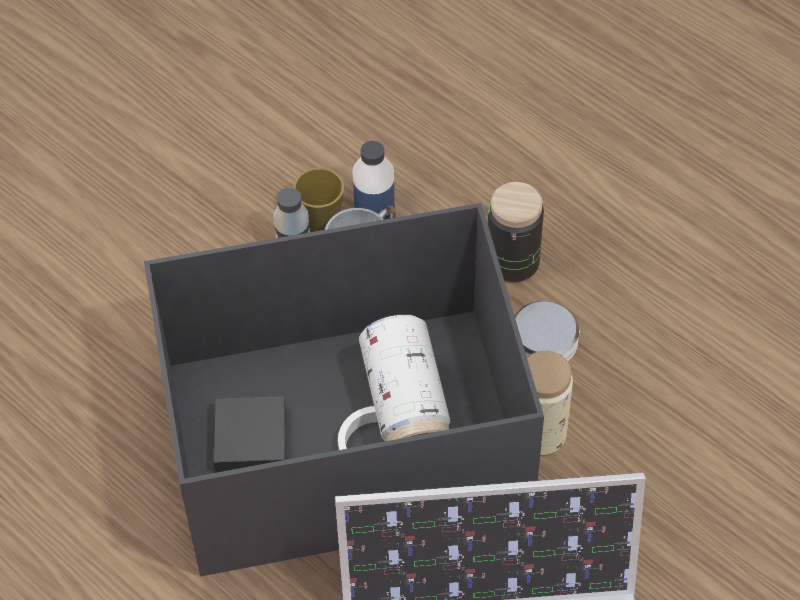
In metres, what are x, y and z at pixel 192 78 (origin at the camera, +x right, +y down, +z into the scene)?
(-0.290, -0.309, 2.610)

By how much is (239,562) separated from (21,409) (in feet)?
1.170

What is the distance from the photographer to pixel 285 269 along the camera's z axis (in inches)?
87.40

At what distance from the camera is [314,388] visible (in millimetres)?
2314

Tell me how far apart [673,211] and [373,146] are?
1.368ft

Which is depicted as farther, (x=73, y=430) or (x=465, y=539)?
(x=73, y=430)

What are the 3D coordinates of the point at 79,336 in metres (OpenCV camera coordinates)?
(-0.405, 0.046, 2.366)

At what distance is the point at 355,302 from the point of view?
2.306 m

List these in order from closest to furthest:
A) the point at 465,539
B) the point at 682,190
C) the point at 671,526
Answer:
the point at 465,539, the point at 671,526, the point at 682,190

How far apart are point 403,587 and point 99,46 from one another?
973 millimetres

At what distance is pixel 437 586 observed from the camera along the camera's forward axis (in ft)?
6.898

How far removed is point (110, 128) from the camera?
8.399ft

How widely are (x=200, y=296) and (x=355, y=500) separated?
0.375 m

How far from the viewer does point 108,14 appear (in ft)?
8.796

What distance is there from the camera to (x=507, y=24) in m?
2.660

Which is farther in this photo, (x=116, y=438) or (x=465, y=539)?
(x=116, y=438)

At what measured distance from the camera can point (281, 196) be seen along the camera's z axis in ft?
7.653

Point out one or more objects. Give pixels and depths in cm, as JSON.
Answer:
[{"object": "bottle", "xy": [373, 179], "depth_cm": 236.7}]
